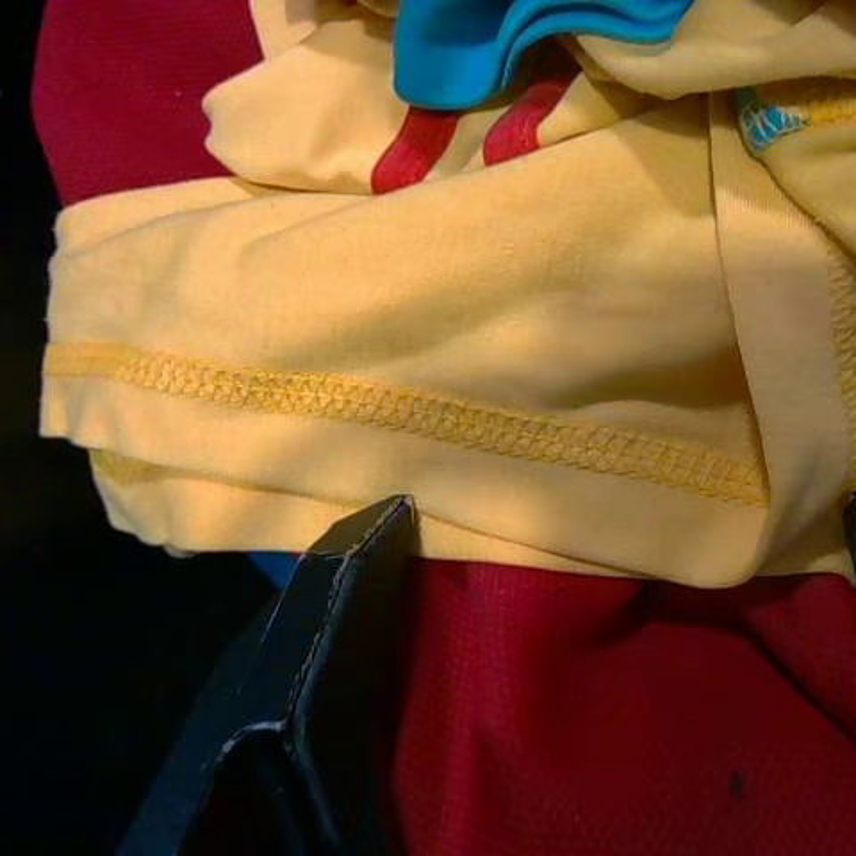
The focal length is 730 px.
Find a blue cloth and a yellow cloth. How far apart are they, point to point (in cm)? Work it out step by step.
Blue cloth: pixel (459, 49), depth ≈ 10.5 cm
Yellow cloth: pixel (628, 346), depth ≈ 9.9 cm
Offset in the image plane ≈ 5.0 cm
Depth offset = 10.5 - 9.9 = 0.6 cm
Total distance = √(offset in the image plane² + depth offset²) = √(5.0² + 0.6²) = 5.0 cm
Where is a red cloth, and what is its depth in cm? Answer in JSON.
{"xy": [585, 717], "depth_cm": 9.8}
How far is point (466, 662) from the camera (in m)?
0.101
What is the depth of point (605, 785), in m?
0.092
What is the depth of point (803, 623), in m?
0.104
